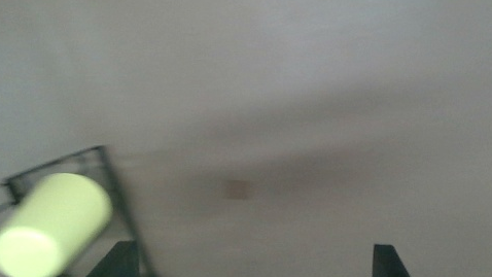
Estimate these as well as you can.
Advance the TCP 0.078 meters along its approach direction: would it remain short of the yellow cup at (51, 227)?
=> Yes
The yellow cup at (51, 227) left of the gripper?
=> Yes
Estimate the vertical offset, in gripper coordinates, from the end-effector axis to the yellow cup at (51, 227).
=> 0.063 meters down
